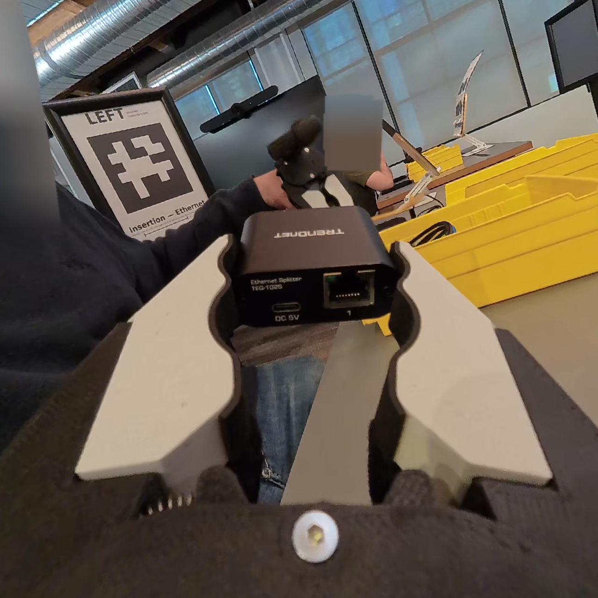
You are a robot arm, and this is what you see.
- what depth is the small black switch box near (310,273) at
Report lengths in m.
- ~0.116 m
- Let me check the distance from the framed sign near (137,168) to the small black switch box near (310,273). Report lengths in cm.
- ~75.1 cm
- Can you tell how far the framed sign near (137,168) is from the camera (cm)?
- ~74.6 cm
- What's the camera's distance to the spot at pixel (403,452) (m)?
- ~0.074 m
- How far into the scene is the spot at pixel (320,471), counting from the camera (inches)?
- ~12.7 in
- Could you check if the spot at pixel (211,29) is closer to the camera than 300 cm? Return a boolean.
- False
